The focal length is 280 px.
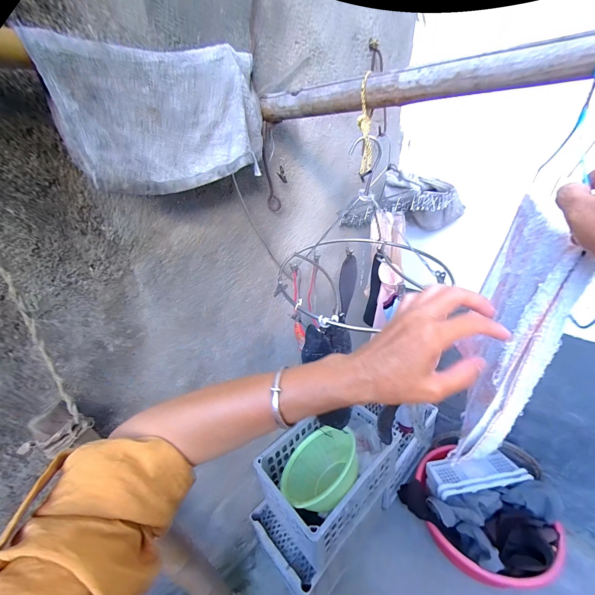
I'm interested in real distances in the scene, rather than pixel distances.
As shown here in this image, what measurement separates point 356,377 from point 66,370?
0.502m

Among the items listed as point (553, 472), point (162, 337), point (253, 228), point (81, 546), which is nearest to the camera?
point (81, 546)

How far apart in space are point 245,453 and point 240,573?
1.787ft

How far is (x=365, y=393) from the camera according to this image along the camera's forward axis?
0.762ft

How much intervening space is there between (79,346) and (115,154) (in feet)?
1.052

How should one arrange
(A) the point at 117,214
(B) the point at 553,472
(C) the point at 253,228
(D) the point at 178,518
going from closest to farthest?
(A) the point at 117,214, (C) the point at 253,228, (D) the point at 178,518, (B) the point at 553,472

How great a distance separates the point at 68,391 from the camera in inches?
18.42

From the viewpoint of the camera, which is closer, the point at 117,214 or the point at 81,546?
the point at 81,546

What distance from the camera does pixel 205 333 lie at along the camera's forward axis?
2.095 feet

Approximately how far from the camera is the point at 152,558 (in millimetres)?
221

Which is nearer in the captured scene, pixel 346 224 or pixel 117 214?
pixel 117 214

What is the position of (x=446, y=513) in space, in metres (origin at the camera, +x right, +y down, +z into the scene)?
(0.504, 0.732, 0.939)

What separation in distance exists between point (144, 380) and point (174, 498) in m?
0.388

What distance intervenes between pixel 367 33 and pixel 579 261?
2.697 ft

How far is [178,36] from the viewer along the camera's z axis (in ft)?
1.459

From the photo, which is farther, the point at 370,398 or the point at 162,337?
the point at 162,337

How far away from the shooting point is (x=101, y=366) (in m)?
0.499

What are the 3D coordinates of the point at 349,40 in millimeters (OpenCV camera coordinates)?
(130, -638, 689)

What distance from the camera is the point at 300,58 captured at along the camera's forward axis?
0.604 metres

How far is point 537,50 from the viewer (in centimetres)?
28.6

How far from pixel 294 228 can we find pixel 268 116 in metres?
0.263

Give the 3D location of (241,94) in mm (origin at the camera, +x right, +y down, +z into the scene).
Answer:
(-96, -350, 477)

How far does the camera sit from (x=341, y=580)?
39.35 inches
